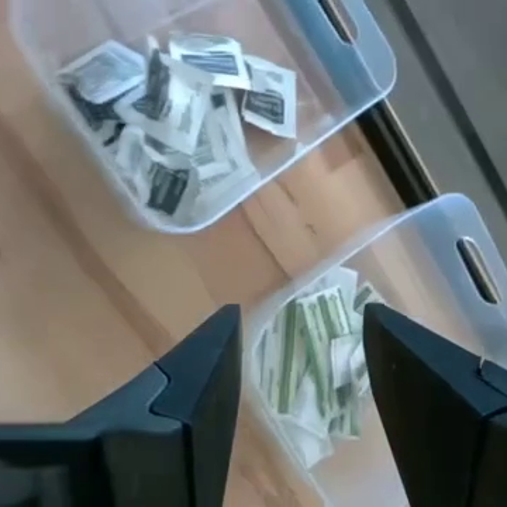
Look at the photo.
- Listing them left to right as the camera sees them, which should I name first, the thin white packet seen at column 269, row 100 or the white printed packet seen at column 107, row 71?
- the white printed packet
- If columns are counted from the image's left edge, is the white printed packet seen at column 107, row 71's column number minus the thin white packet seen at column 269, row 100's positive or negative?
- negative
